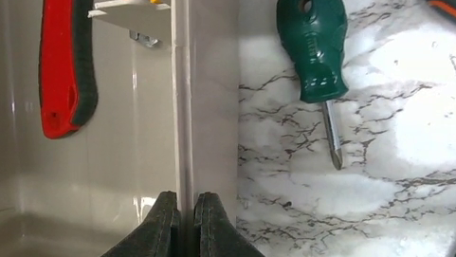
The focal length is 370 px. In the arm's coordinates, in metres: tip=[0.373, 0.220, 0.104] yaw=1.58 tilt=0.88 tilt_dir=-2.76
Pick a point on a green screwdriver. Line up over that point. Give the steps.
Green screwdriver: at (311, 12)
Going straight down, the gripper lands at: (228, 186)
Offset right in the picture ≈ 0.039 m
Offset up in the picture ≈ 0.084 m
Picture right, in the arm's axes = (cos(yaw), sin(yaw)) = (cos(1.58), sin(1.58)) = (-0.009, 1.000)
Picture up, in the arm's axes = (-sin(yaw), cos(yaw)) = (-1.000, -0.009)
Move = offset right × picture right + offset up × picture up = 0.039 × (-0.009, 1.000) + 0.084 × (-1.000, -0.009) = (-0.084, 0.038) m
New position = tip + move = (0.373, 0.220) + (-0.084, 0.038) = (0.289, 0.258) m
Length of the move = √((-0.084)² + 0.038²) = 0.092 m
Lined up already (within 0.02 m)? 0.092 ≥ 0.02, so no
